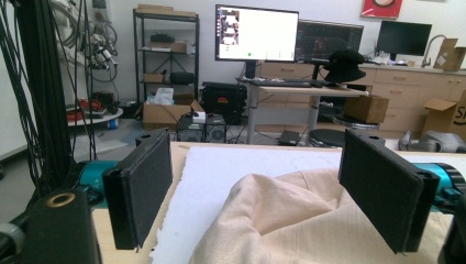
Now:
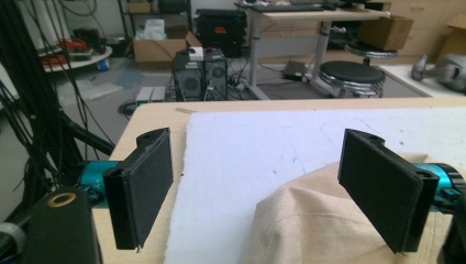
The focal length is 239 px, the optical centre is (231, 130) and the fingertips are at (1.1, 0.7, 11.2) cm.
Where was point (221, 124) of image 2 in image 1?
[213, 154]
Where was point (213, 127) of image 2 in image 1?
[207, 156]
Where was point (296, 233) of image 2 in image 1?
[250, 199]
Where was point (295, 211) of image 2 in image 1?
[253, 184]
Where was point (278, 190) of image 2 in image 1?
[244, 176]
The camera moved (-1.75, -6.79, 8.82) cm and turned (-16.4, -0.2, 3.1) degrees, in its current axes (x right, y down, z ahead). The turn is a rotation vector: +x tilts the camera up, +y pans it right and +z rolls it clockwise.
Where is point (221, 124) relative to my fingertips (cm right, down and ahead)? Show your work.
Match in image 1: (213, 154)
Lens distortion: small
Corrected for the turn = (213, 154) rotated by (16.4, 0.2, -3.1) degrees = (213, 86)
Shift in y = 86 - 124 = -38 px
Pixels from centre = 86 - 130 = -44 px
Depth = (focal length * move down - pixels from centre * move ahead) / shift = (239 * (-6.79) - (-44) * 8.82) / (-38) = (-1622.81 - (-388.08)) / (-38) = -1234.73 / (-38) = 32.5 cm
Right of the camera = (x - centre x) * depth / focal length = (221 - 231) * 32.5 / 239 = -1.4 cm
Down from the camera = (y - centre y) * depth / focal length = (124 - 130) * 32.5 / 239 = -0.8 cm
From the fingertips = (right, down, depth) - fingertips = (-1.4, -0.8, 32.5) - (1.1, 0.7, 11.2) = (-2.5, -1.5, 21.3) cm
Would closing now pinch that exact spot? no
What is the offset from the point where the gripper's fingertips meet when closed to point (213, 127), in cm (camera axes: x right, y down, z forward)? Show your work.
Match in image 1: (207, 156)
Lens distortion: small
Corrected for the turn = (207, 156) rotated by (16.4, 0.2, -3.1) degrees = (207, 88)
Shift in y = 88 - 127 = -39 px
Pixels from centre = 88 - 130 = -42 px
Depth = (focal length * move down - pixels from centre * move ahead) / shift = (239 * (-6.79) - (-42) * 8.82) / (-39) = (-1622.81 - (-370.44)) / (-39) = -1252.37 / (-39) = 32.1 cm
Right of the camera = (x - centre x) * depth / focal length = (213 - 231) * 32.1 / 239 = -2.4 cm
Down from the camera = (y - centre y) * depth / focal length = (127 - 130) * 32.1 / 239 = -0.4 cm
From the fingertips = (right, down, depth) - fingertips = (-2.4, -0.4, 32.1) - (1.1, 0.7, 11.2) = (-3.5, -1.1, 20.9) cm
Would closing now pinch that exact spot? no
